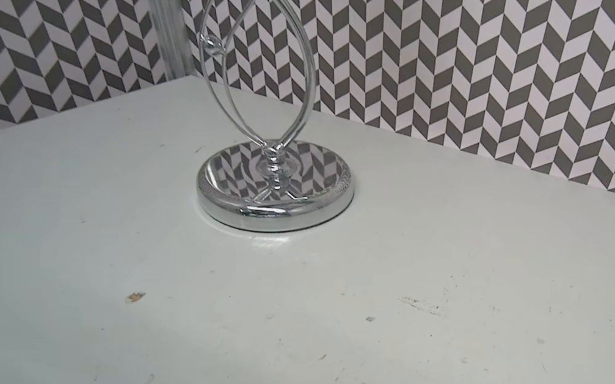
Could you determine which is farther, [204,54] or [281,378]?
[204,54]

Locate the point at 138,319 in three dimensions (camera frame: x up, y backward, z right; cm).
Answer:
(-8.5, -30.5, -11.3)

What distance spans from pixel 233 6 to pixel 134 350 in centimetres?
52.3

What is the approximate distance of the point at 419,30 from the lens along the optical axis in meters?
0.527

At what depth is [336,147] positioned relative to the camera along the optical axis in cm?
54.8

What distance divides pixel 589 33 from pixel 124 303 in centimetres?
49.3

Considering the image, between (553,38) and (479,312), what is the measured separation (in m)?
0.316

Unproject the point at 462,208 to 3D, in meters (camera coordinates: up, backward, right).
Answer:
(-0.015, -0.421, 0.168)

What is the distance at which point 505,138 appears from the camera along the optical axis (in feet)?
1.645

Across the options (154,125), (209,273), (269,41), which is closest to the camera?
(209,273)

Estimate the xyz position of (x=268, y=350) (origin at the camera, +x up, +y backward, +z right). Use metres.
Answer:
(-0.099, -0.272, -0.025)

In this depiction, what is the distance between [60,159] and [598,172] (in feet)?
1.971

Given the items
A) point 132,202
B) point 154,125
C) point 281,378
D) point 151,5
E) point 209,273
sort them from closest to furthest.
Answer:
point 281,378 → point 209,273 → point 132,202 → point 154,125 → point 151,5

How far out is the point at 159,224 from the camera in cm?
40.7

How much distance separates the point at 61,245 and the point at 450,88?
43.6 centimetres

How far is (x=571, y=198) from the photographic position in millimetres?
431

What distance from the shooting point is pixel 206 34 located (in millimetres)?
736

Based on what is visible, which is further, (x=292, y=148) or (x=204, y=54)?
(x=204, y=54)

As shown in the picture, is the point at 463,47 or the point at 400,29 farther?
the point at 400,29

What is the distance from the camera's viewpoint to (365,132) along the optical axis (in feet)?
1.931

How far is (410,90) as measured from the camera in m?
0.560

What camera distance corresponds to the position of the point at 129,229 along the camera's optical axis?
402mm

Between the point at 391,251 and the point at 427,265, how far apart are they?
0.118 ft
